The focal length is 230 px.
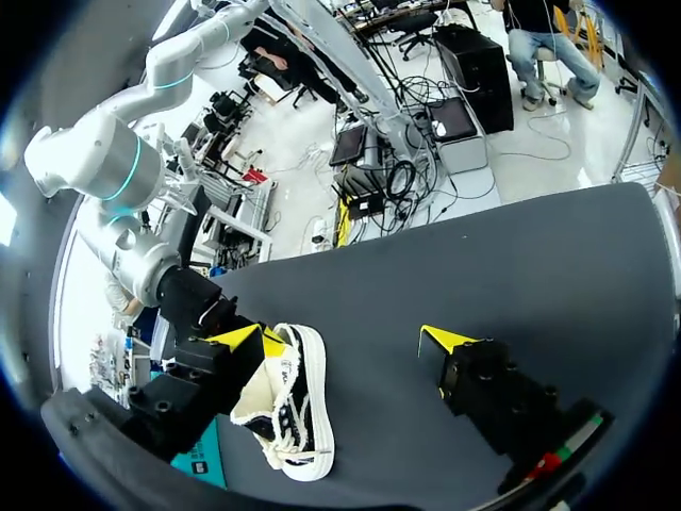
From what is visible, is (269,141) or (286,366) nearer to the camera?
(286,366)

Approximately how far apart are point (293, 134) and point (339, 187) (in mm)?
1709

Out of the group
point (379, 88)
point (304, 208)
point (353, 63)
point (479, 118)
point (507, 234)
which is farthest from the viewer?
point (304, 208)

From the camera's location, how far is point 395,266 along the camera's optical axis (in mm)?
283

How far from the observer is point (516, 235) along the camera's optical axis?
20.3 cm

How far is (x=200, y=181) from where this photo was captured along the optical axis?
1640mm

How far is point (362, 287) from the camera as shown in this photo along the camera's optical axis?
0.301 meters

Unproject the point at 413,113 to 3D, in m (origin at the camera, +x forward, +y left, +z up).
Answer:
(0.954, -0.361, 0.697)

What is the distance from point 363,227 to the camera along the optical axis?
1193 mm

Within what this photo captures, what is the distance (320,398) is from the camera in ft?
0.870

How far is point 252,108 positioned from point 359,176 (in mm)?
5262

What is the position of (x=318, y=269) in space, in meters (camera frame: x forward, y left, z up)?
(0.358, 0.038, -0.032)

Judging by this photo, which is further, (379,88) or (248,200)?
(248,200)

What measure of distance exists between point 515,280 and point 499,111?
3.984 ft

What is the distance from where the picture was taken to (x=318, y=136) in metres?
2.050

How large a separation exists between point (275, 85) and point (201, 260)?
3308mm

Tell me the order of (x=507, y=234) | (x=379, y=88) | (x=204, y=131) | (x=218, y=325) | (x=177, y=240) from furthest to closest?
1. (x=204, y=131)
2. (x=177, y=240)
3. (x=379, y=88)
4. (x=218, y=325)
5. (x=507, y=234)

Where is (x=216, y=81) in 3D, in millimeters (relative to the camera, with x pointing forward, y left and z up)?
(3882, 3253, 4358)

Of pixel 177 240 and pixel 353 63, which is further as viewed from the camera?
pixel 177 240

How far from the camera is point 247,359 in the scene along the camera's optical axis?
0.089 m

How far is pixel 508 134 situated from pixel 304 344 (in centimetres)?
144.0

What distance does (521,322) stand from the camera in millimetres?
172

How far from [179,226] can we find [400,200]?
4.499ft
